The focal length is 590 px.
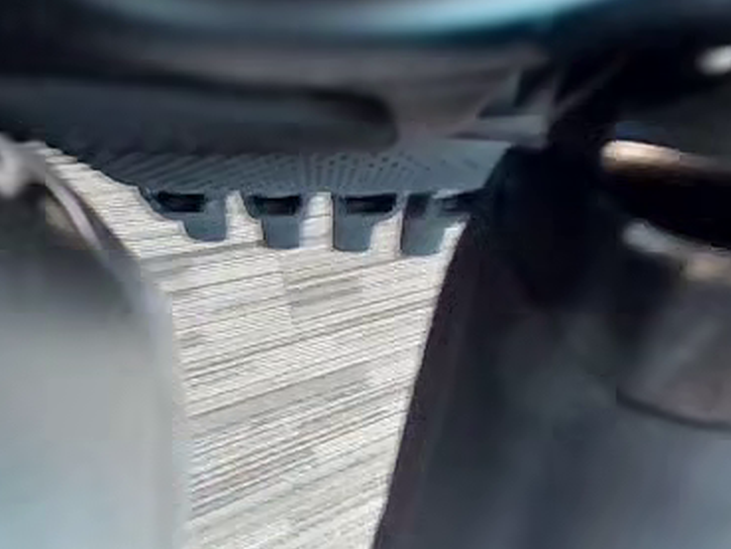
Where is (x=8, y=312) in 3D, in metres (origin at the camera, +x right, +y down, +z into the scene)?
(-0.049, 0.005, 0.078)

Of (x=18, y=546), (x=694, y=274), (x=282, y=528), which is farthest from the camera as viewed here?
(x=282, y=528)

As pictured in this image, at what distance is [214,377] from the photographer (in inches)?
25.42

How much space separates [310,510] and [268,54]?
0.718 m

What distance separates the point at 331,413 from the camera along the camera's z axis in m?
0.723

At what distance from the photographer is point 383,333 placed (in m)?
0.775

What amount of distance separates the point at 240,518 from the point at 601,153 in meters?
0.683

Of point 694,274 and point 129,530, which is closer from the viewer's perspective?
point 694,274

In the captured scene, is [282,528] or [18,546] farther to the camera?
[282,528]

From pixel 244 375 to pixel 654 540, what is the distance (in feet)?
2.124

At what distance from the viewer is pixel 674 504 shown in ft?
0.146

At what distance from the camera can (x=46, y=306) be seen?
8.7 cm

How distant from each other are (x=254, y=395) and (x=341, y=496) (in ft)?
0.578

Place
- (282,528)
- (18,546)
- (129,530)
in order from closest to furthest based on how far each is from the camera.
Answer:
(18,546) → (129,530) → (282,528)

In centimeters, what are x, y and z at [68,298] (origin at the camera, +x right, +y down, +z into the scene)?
(-5.0, 0.4, 9.5)

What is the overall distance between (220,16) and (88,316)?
0.241ft

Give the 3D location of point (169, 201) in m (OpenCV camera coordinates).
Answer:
(-0.037, -0.014, 0.111)

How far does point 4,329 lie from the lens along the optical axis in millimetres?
76

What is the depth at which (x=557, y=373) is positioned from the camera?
0.045 meters

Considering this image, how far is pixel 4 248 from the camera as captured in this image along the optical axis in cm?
8.3

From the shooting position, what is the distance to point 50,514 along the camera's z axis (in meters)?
0.075

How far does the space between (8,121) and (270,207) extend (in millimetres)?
76

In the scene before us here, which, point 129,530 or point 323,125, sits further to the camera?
point 129,530
